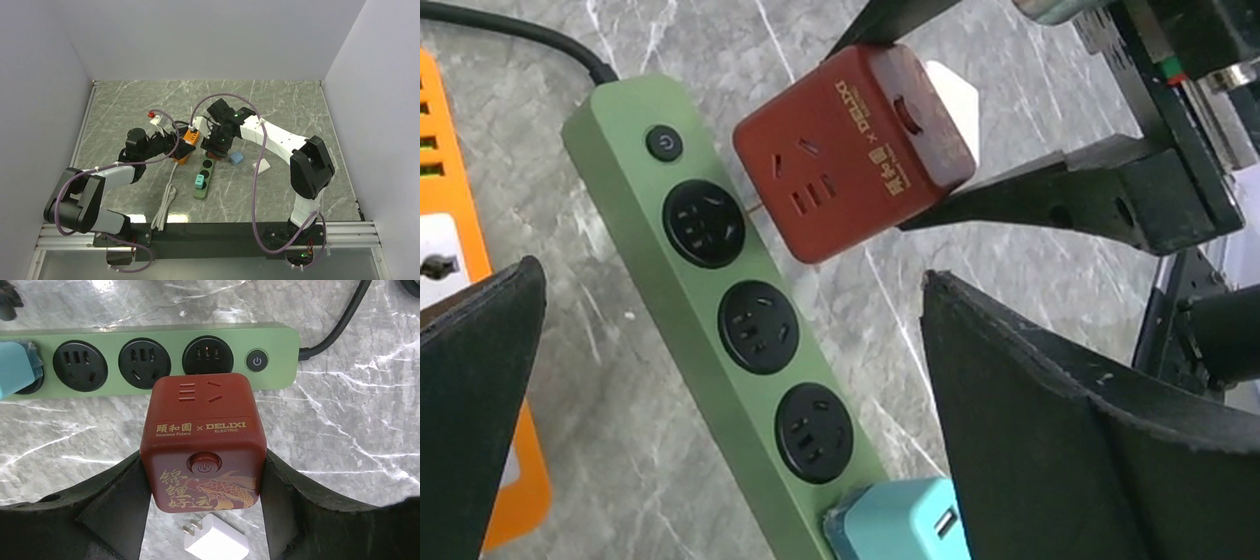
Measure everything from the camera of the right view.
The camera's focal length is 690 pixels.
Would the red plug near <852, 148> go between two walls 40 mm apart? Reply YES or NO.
NO
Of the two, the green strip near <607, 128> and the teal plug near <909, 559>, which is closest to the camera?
The teal plug is in front.
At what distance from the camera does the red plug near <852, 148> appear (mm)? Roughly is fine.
216 mm.
